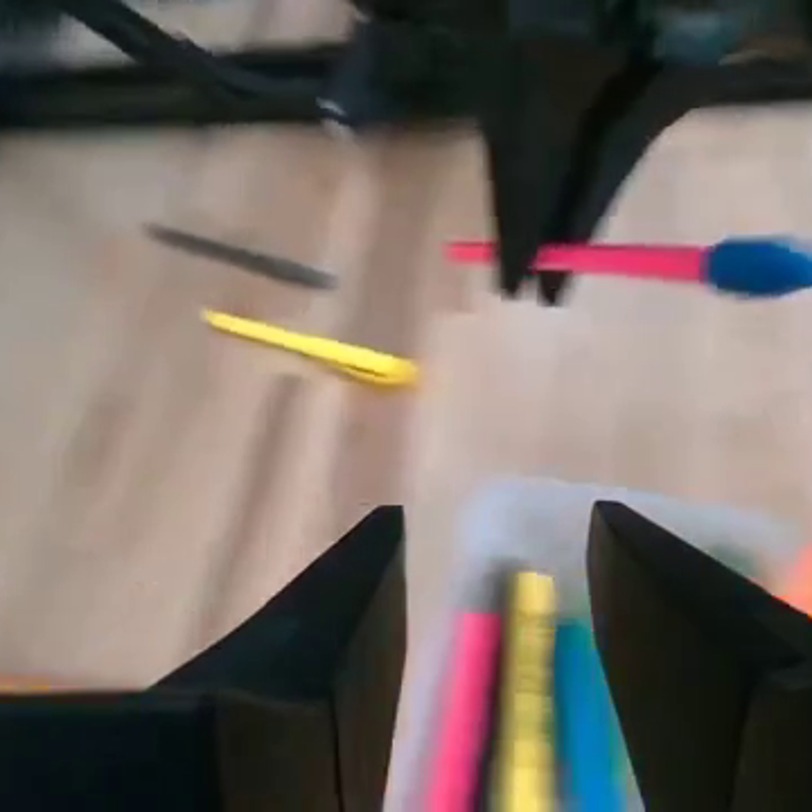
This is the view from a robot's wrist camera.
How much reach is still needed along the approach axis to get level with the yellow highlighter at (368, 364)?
Close to 281 millimeters.

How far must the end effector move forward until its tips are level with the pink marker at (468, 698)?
Still 139 millimeters.

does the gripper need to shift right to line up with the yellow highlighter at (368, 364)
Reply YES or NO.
NO

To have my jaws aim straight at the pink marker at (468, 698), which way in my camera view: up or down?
Down from the camera's view.

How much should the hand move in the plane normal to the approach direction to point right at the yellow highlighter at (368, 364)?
It's 42 millimeters left and 63 millimeters down in the gripper's frame.

